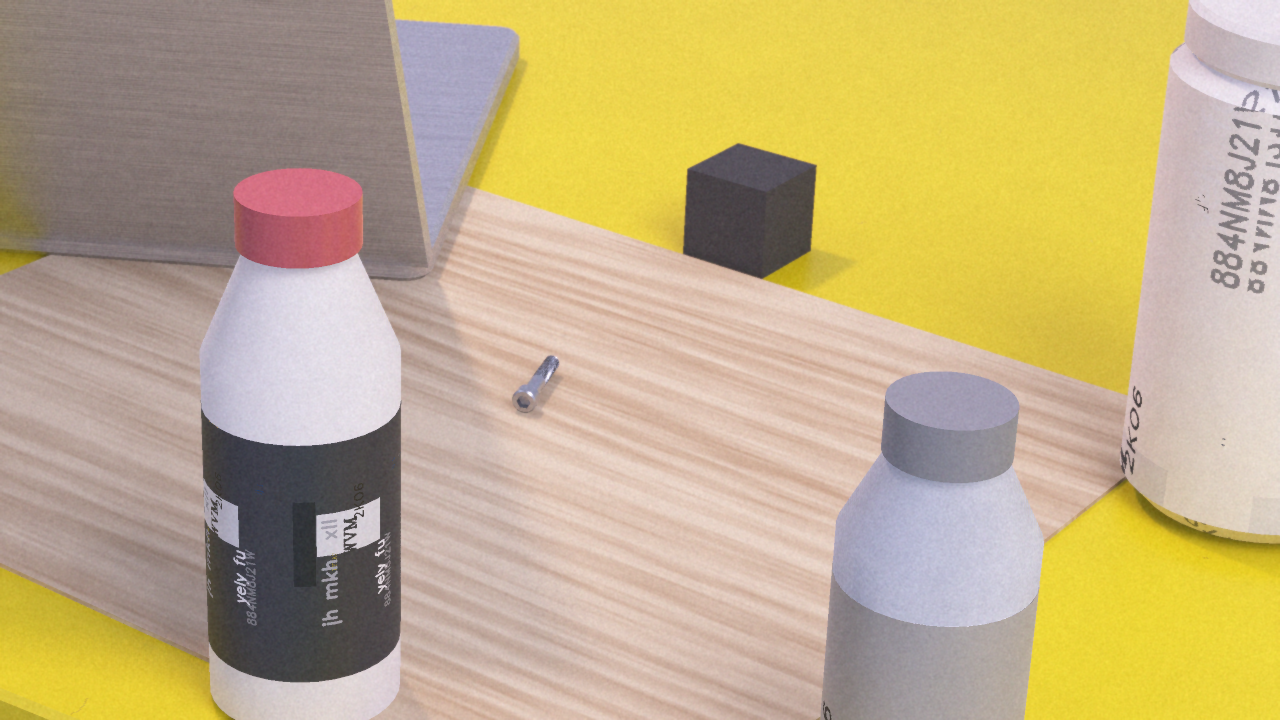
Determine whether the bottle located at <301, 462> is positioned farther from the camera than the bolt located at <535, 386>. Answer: No.
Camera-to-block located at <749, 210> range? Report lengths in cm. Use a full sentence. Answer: Seen from the camera, the block located at <749, 210> lies at a depth of 95.0 cm.
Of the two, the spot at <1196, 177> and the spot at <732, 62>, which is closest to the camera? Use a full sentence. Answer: Of the spot at <1196, 177> and the spot at <732, 62>, the camera is closer to the spot at <1196, 177>.
